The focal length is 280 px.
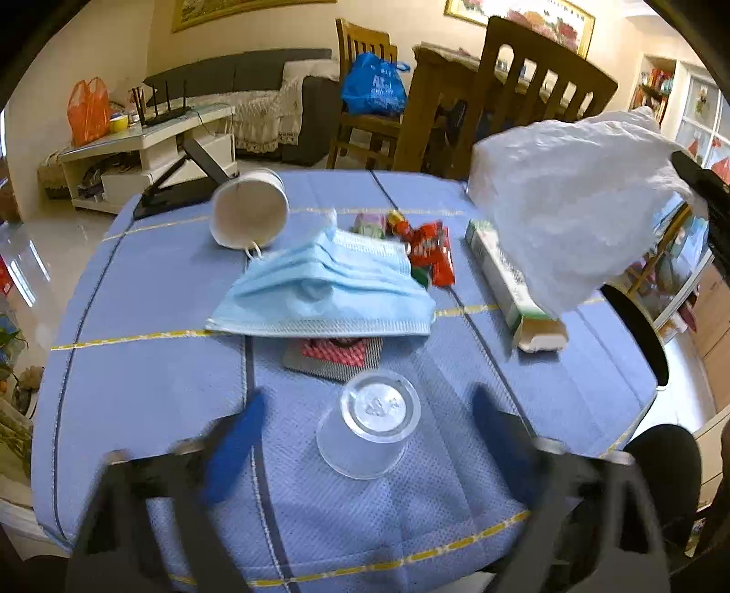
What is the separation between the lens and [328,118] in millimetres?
1310

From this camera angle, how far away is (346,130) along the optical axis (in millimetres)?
1118

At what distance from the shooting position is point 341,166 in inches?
59.82

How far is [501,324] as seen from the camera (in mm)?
214

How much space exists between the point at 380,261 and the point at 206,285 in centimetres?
13.7

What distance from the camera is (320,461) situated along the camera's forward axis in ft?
0.42

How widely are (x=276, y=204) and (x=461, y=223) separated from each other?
0.23 metres

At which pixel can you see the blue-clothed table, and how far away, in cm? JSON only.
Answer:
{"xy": [137, 319], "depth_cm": 15.8}

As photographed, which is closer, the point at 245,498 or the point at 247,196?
the point at 245,498

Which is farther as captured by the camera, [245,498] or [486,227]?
[486,227]

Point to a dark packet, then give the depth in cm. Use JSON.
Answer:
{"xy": [333, 361], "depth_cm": 16.2}

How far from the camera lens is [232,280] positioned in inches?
7.82

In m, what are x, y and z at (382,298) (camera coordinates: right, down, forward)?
(0.010, -0.010, 0.172)

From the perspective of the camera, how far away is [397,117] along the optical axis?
1048mm

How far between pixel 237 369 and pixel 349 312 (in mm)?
76

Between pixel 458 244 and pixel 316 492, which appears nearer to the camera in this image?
pixel 316 492

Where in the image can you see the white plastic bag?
(580, 219)

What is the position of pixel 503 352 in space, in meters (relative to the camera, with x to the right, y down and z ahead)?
(0.104, 0.029, 0.194)

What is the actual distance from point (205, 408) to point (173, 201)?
0.27m

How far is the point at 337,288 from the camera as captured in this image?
0.526 ft
